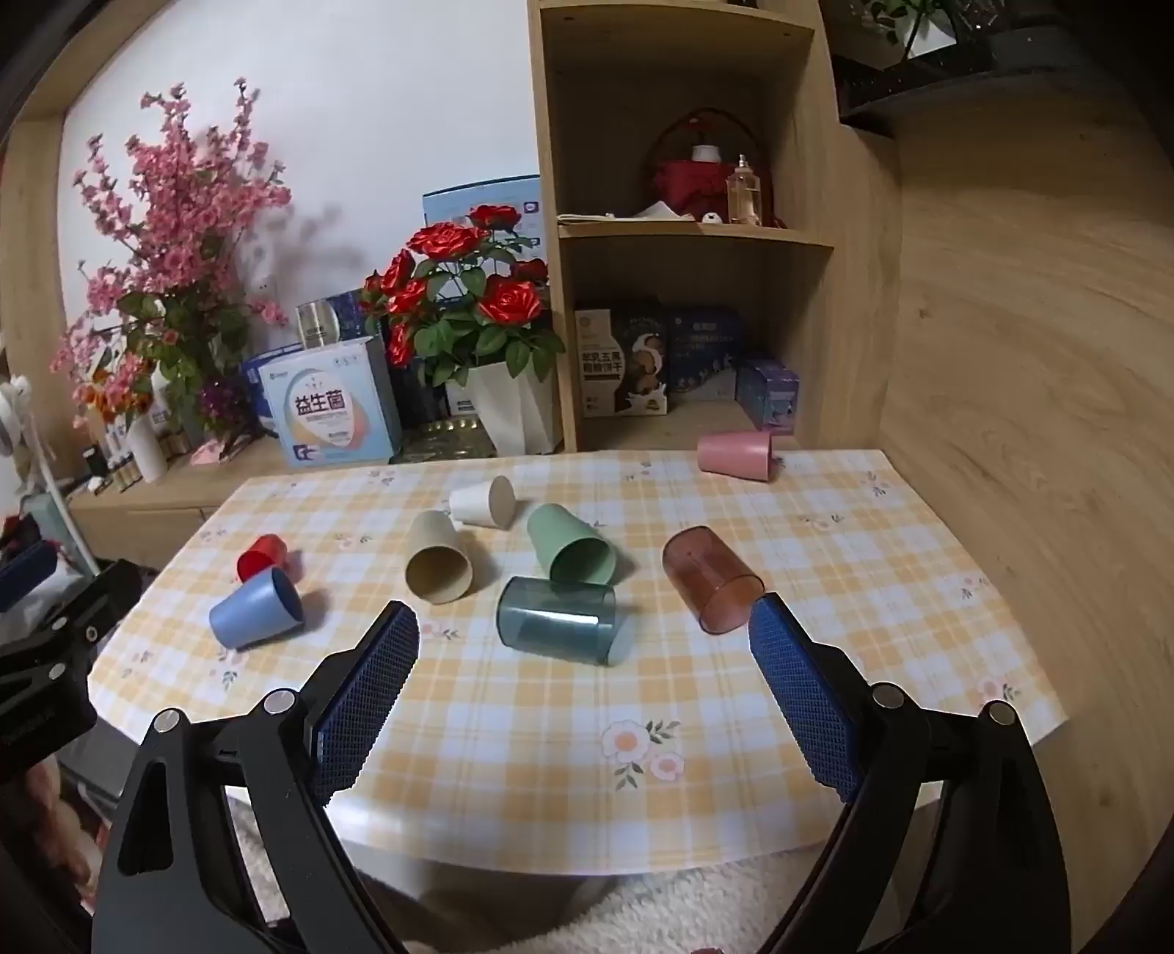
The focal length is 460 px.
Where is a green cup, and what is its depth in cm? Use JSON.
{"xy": [552, 534], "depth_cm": 44.9}
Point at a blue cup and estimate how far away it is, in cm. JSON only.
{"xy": [266, 604], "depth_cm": 37.8}
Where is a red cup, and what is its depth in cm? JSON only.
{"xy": [271, 551], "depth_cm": 46.8}
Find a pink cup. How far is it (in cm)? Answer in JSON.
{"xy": [743, 452], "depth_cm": 60.5}
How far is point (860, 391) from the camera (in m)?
0.64
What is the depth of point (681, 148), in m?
0.68
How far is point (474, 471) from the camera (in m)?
0.71
